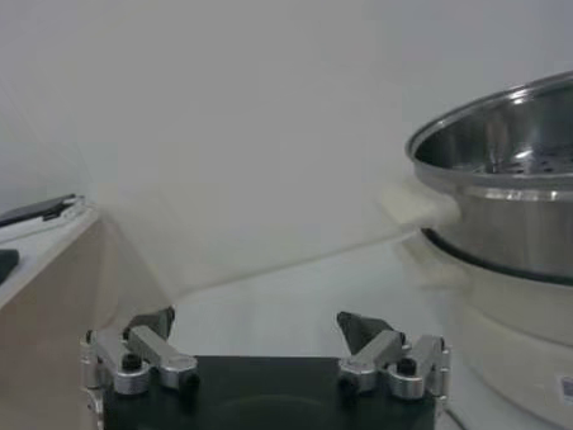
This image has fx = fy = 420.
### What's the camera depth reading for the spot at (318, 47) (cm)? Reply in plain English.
I'd estimate 62.1 centimeters.

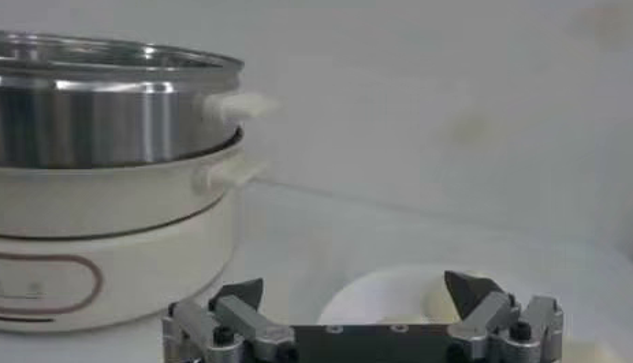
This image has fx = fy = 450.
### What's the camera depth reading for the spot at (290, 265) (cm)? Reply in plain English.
I'd estimate 54.0 centimeters.

